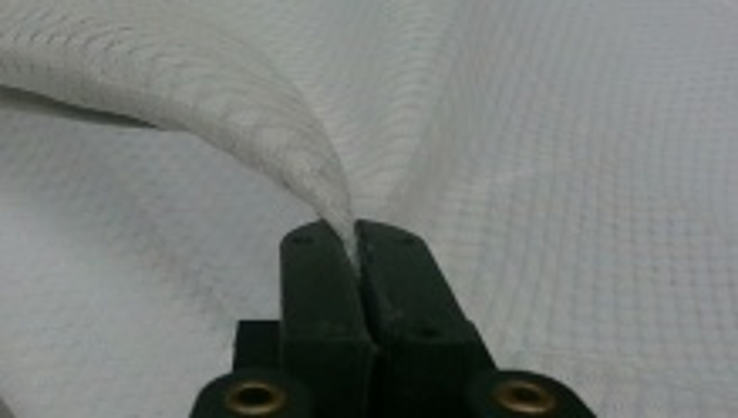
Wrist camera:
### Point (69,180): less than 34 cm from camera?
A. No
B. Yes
B

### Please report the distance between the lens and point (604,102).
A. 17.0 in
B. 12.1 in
B

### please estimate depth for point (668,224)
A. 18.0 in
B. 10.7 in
B

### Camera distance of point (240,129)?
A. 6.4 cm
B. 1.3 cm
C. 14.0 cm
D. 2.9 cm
C

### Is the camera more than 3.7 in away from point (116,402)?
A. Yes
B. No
A

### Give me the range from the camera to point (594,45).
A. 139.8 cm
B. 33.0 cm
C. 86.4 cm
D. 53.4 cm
B

